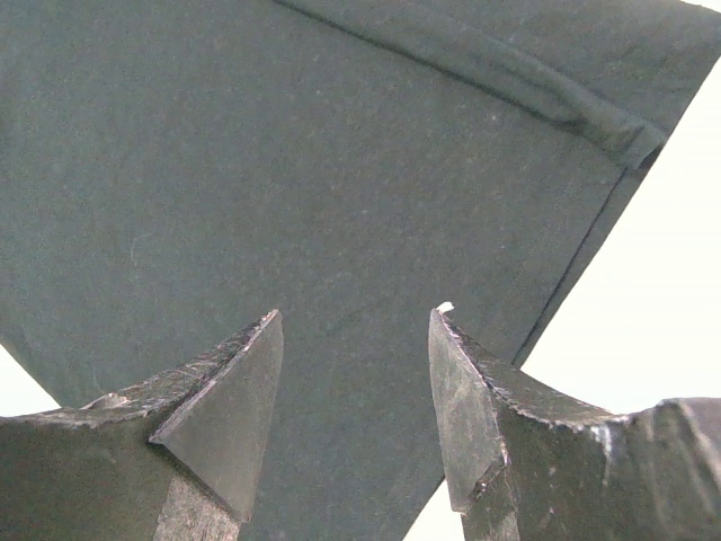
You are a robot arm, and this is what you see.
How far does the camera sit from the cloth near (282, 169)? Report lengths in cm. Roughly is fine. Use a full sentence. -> The range from the camera to the cloth near (282, 169) is 29 cm.
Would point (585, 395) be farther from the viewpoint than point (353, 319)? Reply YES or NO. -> NO
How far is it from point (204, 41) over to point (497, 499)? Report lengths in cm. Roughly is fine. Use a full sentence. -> Point (204, 41) and point (497, 499) are 35 cm apart.
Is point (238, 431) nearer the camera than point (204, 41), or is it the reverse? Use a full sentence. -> Point (238, 431) and point (204, 41) differ in depth, and the closer of them is point (238, 431).
